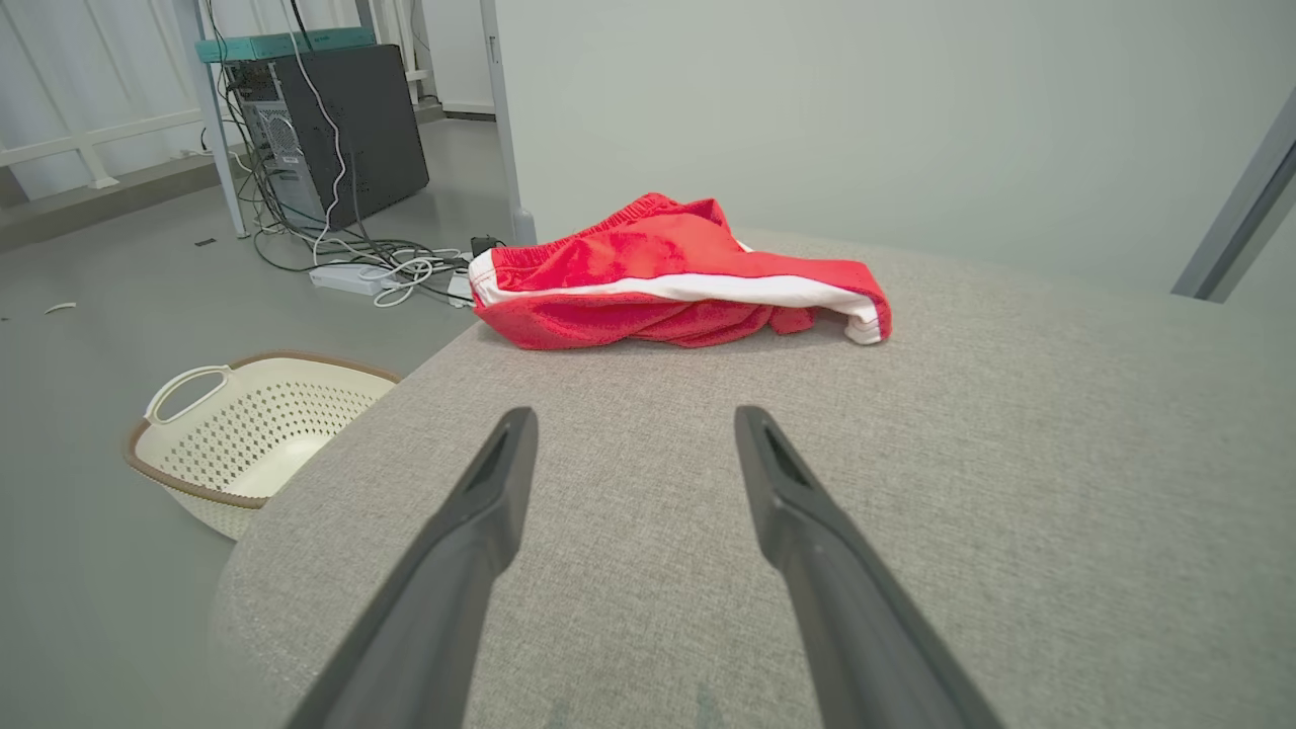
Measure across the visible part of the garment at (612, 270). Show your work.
Real size ≈ 24.9 cm
Opposite edges: (469, 273), (866, 267)
Size in pixels = √((866 - 469)² + (273 - 267)²) = 397 px
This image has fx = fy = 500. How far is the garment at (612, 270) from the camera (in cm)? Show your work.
Depth = focal length × real size / size in pixels = 500 × 24.9 / 397 = 31.4 cm
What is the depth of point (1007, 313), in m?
0.319
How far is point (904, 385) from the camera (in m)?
0.257
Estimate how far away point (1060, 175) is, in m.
0.579
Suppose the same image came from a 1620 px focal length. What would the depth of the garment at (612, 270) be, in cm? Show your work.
Depth = focal length × real size / size in pixels = 1620 × 24.9 / 397 = 101.6 cm
